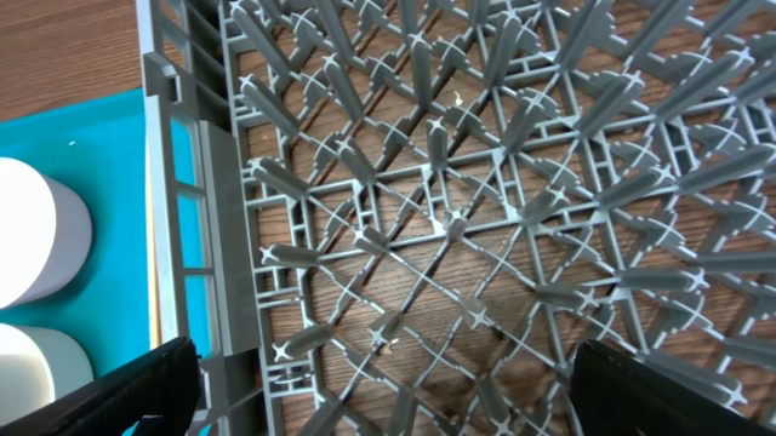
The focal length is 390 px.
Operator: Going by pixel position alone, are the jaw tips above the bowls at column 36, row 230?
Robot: No.
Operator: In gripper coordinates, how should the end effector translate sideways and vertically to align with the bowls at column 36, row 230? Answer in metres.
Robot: It's 0.260 metres to the left and 0.059 metres down.
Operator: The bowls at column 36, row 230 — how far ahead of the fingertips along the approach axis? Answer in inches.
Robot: That'd be 7.3 inches.
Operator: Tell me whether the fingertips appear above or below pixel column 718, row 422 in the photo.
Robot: In the photo, the fingertips are above pixel column 718, row 422.
